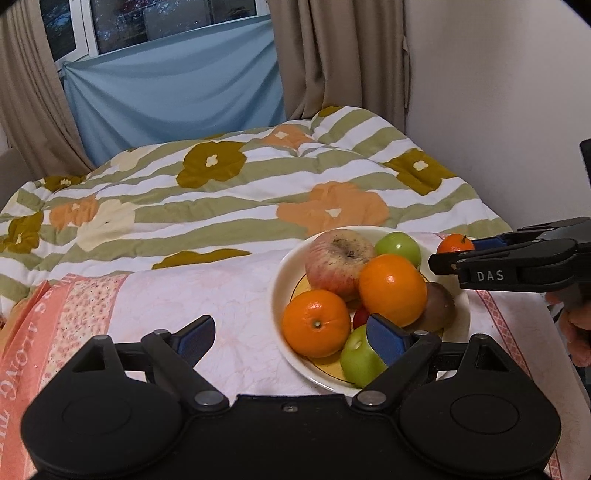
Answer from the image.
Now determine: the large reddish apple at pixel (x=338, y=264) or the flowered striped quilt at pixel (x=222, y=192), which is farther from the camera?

the flowered striped quilt

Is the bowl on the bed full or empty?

The bowl is full of fruit.

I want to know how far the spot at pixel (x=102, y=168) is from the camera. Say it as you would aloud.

one hundred nine centimetres

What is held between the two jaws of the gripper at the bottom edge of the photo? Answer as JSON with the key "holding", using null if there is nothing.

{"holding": null}

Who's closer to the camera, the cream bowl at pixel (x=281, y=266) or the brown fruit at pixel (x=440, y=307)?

the brown fruit

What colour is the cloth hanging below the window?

Light blue

